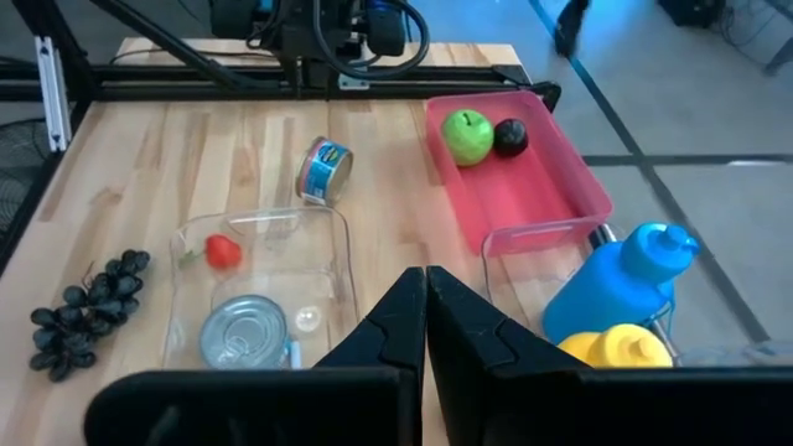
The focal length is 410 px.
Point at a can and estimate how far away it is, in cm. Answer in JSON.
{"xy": [326, 166], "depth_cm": 49.3}
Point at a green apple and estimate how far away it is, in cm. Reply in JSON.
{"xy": [466, 129], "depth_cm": 57.1}
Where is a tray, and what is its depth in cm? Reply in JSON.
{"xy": [535, 187], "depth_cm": 60.9}
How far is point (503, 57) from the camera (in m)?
0.818
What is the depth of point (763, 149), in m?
2.165
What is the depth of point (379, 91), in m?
0.698
